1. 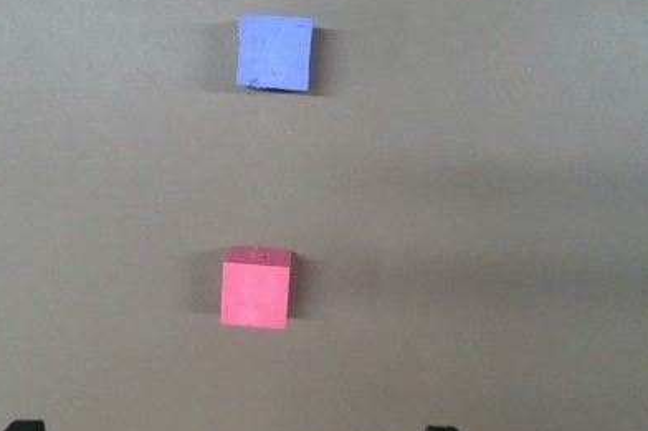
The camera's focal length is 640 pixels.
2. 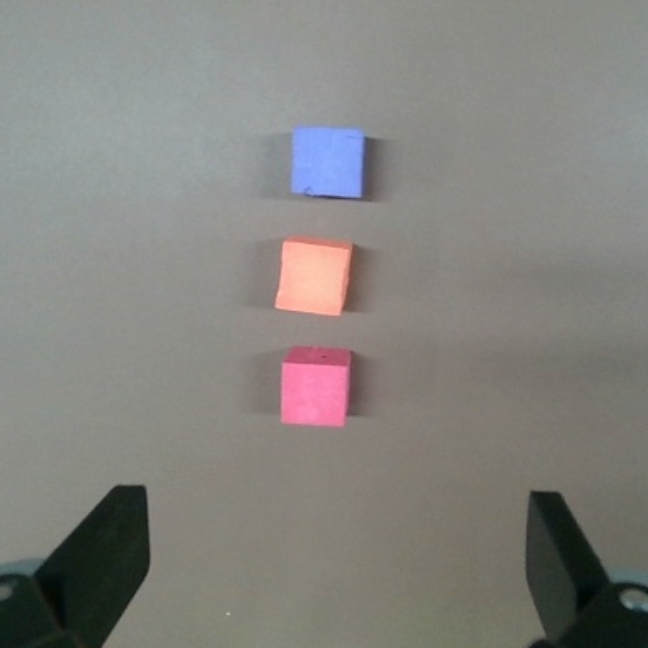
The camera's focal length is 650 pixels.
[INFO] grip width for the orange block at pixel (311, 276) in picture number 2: 6 cm
